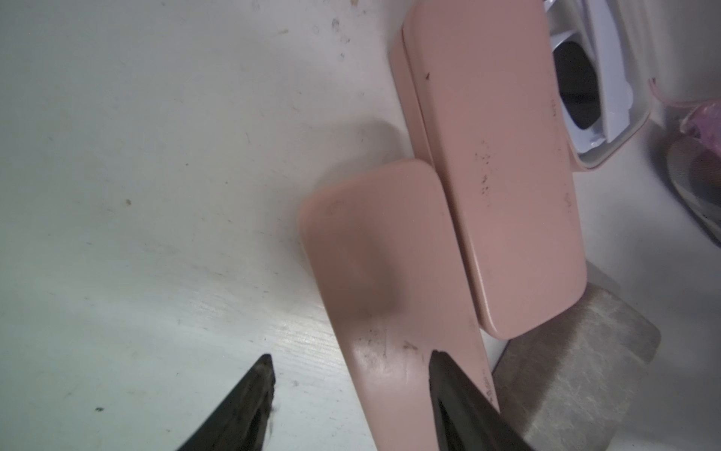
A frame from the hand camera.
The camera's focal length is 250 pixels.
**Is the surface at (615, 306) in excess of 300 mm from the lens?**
No

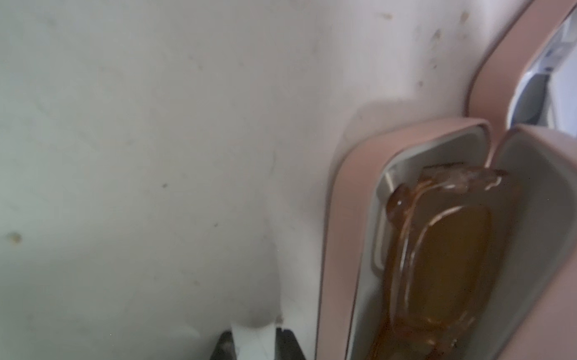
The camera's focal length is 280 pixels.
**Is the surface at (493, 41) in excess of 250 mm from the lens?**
No

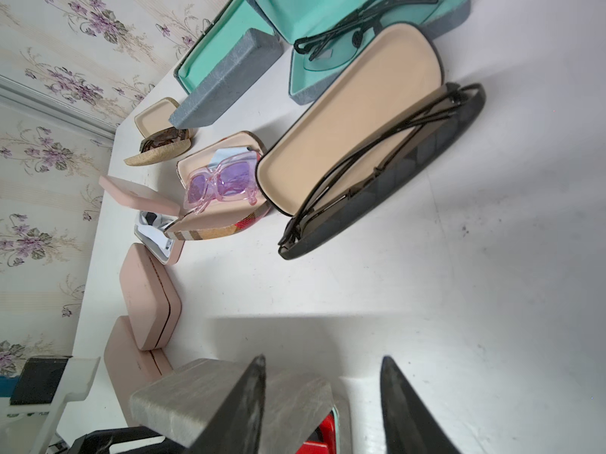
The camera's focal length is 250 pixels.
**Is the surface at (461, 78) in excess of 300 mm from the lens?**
No

